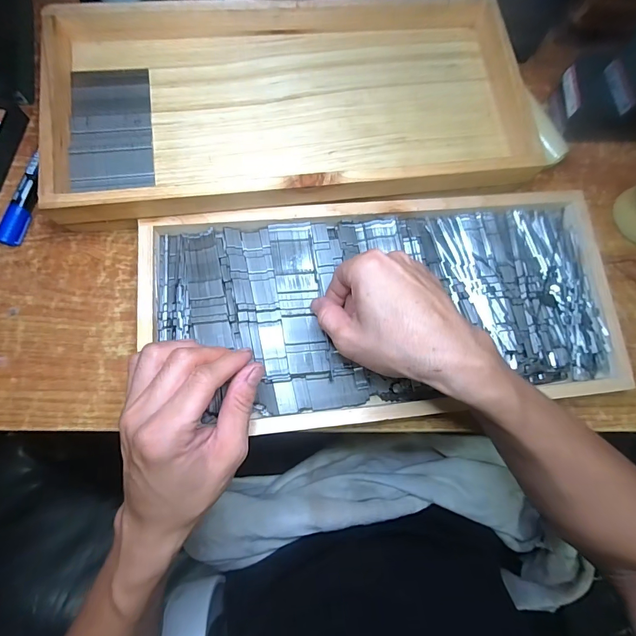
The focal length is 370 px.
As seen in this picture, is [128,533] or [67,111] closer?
[128,533]

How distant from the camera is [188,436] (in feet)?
0.77

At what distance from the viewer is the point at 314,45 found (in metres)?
0.37

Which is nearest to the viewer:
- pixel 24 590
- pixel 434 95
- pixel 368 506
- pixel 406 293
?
pixel 406 293

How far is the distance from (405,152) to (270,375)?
0.25 m

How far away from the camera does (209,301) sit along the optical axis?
32.7cm

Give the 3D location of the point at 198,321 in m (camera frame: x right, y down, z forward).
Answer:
(-0.102, 0.002, 0.323)

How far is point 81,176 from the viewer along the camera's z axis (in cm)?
32.3

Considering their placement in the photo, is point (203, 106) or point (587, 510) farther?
point (203, 106)

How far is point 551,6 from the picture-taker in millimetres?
387

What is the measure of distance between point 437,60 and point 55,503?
849 millimetres

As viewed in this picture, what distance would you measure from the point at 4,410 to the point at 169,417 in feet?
0.63

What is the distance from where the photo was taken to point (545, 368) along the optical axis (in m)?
0.35

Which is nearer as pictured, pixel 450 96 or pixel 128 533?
pixel 128 533

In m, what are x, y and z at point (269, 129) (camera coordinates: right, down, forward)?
(-0.045, -0.178, 0.349)

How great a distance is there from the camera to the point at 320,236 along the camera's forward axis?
1.147 ft

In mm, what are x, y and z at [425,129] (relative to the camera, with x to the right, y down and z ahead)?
(107, -189, 369)

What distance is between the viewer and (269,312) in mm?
329

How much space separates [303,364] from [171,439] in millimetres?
128

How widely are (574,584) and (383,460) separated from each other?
26.2 centimetres

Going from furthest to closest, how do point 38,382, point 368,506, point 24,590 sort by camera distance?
point 24,590 → point 368,506 → point 38,382

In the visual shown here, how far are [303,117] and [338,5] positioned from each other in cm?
11.3

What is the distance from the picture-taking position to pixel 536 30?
1.346ft
